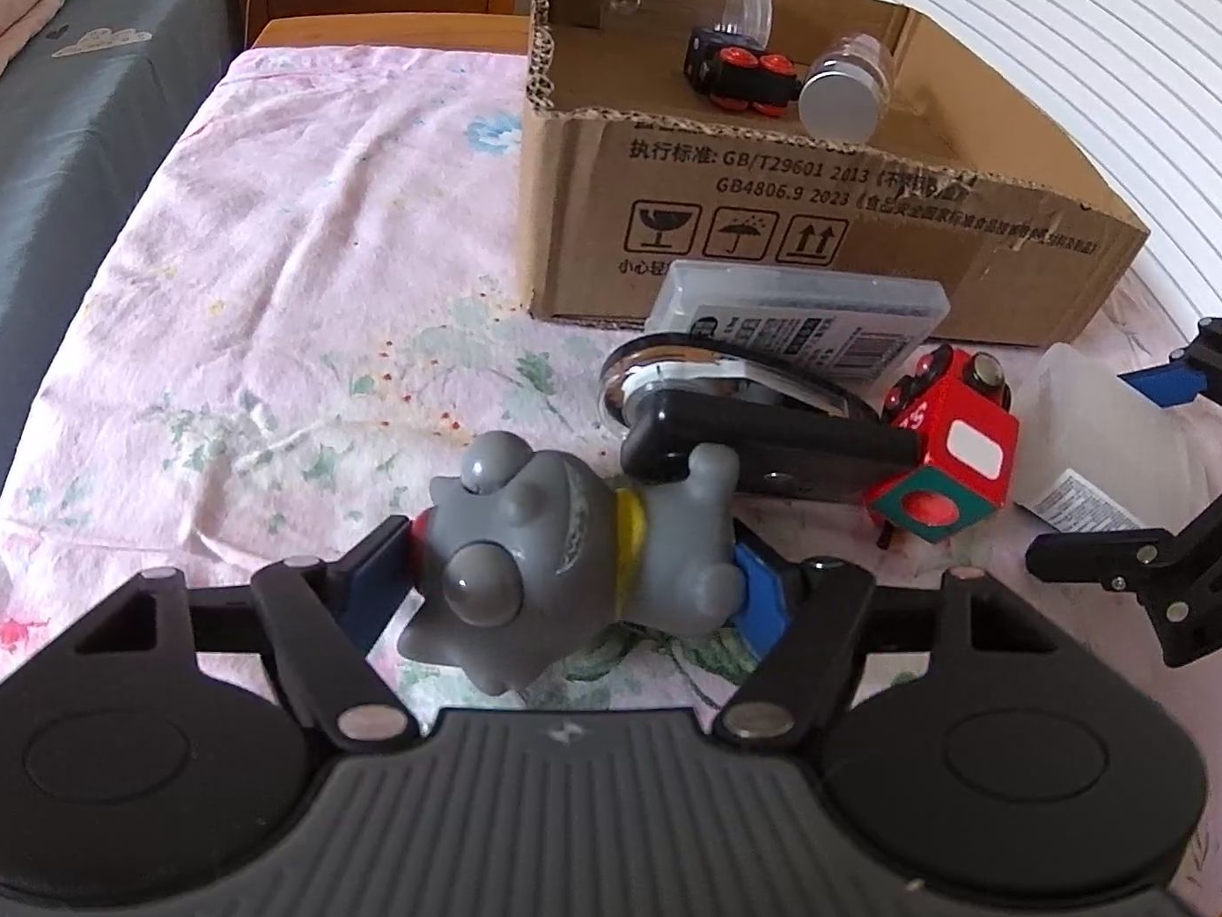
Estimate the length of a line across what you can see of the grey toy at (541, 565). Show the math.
Real span ≈ 6.6 cm
Edges: (414, 558), (744, 578)
Span in the image = √((744 - 414)² + (578 - 558)²) = 331 px
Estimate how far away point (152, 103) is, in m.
0.55
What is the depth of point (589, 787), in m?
0.05
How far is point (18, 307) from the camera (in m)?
0.31
